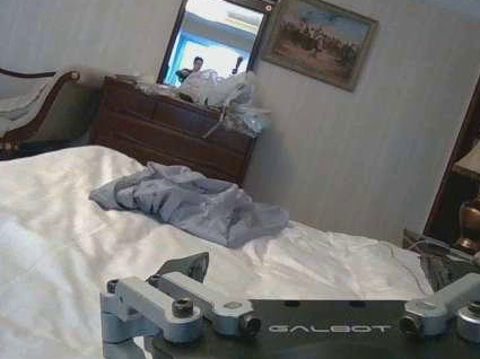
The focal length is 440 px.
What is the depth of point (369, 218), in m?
3.80
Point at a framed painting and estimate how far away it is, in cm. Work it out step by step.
Location: (319, 38)
Edge pixels: (274, 23), (365, 56)
Apparent size = sqrt((365 - 274)**2 + (56 - 23)**2) = 97 px
Physical size ~ 80.0 cm
Distance = focal length * physical size / apparent size = 440 * 80.0 / 97 = 362.9 cm
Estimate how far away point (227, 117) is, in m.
3.17
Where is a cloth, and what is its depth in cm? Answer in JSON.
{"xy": [214, 210], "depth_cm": 124.5}
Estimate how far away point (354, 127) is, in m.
3.73
